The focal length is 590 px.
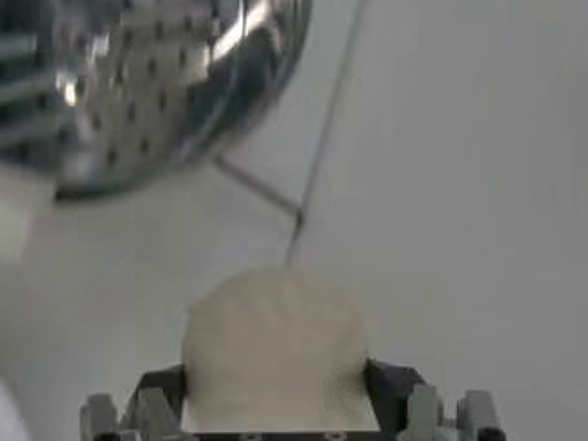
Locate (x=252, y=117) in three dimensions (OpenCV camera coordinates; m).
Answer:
(-0.025, -0.060, 0.343)

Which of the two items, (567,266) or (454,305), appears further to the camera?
(567,266)

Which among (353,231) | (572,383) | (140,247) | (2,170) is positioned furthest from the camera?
(572,383)

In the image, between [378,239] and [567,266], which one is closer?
[378,239]

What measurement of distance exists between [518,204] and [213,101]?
0.413m

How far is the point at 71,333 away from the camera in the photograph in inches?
18.60

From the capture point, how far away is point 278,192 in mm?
617

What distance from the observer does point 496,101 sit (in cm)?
66.7

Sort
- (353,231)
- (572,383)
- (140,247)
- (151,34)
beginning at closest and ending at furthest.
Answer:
(151,34) < (140,247) < (353,231) < (572,383)

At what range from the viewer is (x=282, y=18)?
369 mm

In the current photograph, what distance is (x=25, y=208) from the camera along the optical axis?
0.277 meters

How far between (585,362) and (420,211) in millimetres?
280

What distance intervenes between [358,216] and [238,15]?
0.949 feet

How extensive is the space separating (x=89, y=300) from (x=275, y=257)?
0.200 meters

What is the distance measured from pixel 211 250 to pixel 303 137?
170mm

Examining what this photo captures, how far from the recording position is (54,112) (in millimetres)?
342

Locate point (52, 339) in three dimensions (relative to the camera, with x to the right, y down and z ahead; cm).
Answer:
(-19.9, 9.7, 46.2)

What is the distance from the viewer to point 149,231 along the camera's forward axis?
1.721 ft

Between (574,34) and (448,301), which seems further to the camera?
(574,34)

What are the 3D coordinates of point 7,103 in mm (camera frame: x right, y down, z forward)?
(-164, -67, 325)

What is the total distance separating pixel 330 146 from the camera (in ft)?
2.111

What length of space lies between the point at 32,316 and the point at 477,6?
580mm

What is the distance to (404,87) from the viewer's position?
2.175 feet
